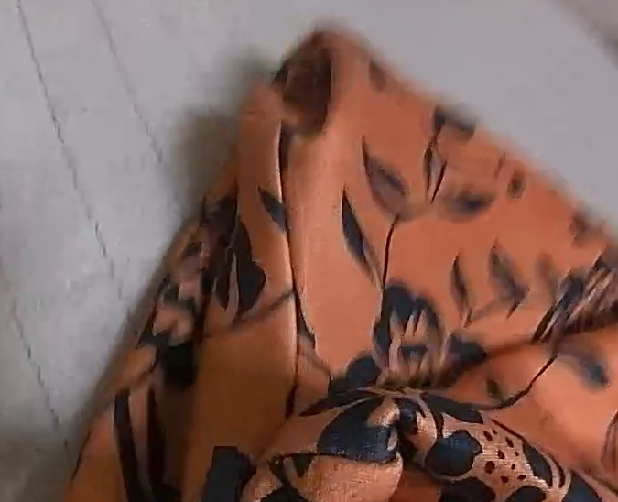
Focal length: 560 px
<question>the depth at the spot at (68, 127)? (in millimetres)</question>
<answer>197</answer>
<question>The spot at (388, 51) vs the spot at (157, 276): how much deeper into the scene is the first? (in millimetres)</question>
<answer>122</answer>
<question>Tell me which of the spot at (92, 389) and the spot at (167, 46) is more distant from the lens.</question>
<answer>spot at (167, 46)</answer>
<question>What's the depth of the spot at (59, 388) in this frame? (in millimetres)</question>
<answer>160</answer>
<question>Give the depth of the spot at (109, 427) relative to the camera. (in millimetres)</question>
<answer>147</answer>
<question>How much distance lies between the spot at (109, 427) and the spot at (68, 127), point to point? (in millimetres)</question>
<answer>115</answer>
